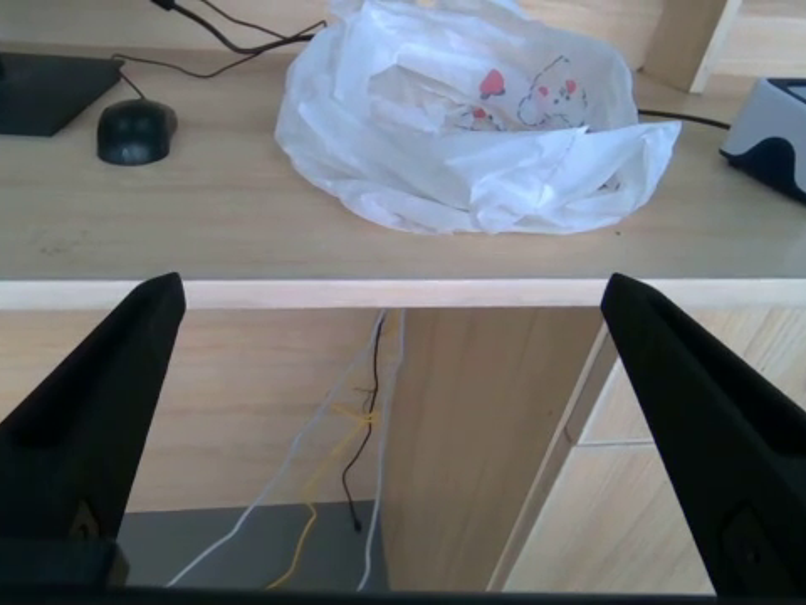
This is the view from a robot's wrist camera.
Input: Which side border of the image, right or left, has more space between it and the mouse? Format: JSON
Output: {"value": "right"}
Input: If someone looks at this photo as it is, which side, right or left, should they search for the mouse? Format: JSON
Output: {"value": "left"}
